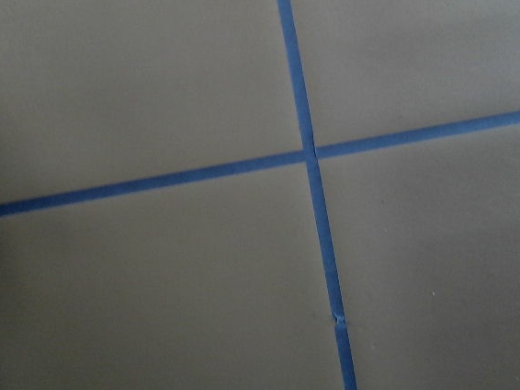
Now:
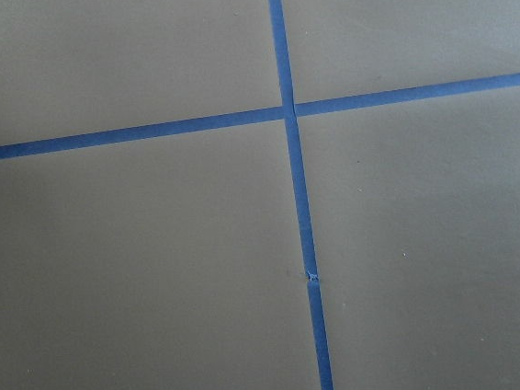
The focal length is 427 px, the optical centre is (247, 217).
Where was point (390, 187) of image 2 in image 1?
[415, 226]
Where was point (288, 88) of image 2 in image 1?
[308, 132]
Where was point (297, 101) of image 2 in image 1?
[317, 144]
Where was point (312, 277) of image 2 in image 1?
[340, 319]
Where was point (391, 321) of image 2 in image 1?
[422, 362]
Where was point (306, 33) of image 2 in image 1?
[325, 76]
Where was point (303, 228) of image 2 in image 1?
[328, 271]
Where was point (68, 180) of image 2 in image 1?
[92, 231]
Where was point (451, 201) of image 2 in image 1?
[479, 239]
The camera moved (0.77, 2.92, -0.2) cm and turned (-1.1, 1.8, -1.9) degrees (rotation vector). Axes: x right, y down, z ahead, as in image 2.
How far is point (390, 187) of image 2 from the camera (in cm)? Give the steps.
Same point in image 1: (415, 226)
Lens distortion: small
Without the rotation = (415, 226) rotated by (1.1, -1.8, 1.9) degrees = (399, 223)
Parallax in y = 223 - 187 = 36 px
Pixels from centre = 223 - 217 = 6 px
Depth = (focal length × move down - pixels from centre × move ahead) / parallax = (427 × 2.92 - 6 × (-0.2)) / 36 = (1246.84 - (-1.2)) / 36 = 1248.04 / 36 = 34.7 cm
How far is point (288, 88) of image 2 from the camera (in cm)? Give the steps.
Same point in image 1: (308, 132)
Lens distortion: small
Without the rotation = (308, 132) rotated by (1.1, -1.8, 1.9) degrees = (297, 126)
Parallax in y = 126 - 88 = 38 px
Pixels from centre = 126 - 217 = -91 px
Depth = (focal length × move down - pixels from centre × move ahead) / parallax = (427 × 2.92 - (-91) × (-0.2)) / 38 = (1246.84 - 18.2) / 38 = 1228.64 / 38 = 32.3 cm
